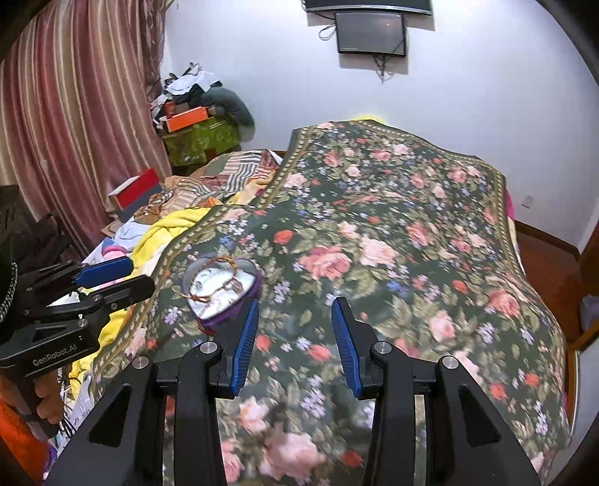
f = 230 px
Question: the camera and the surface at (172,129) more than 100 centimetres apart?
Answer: yes

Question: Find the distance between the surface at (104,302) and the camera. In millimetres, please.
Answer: 99 millimetres

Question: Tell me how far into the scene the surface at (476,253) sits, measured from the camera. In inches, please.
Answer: 16.0 inches

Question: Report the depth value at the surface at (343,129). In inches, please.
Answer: 26.1 inches

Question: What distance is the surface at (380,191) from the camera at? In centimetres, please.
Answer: 52.0 centimetres

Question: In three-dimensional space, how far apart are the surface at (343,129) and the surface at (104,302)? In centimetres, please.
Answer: 75.1 centimetres

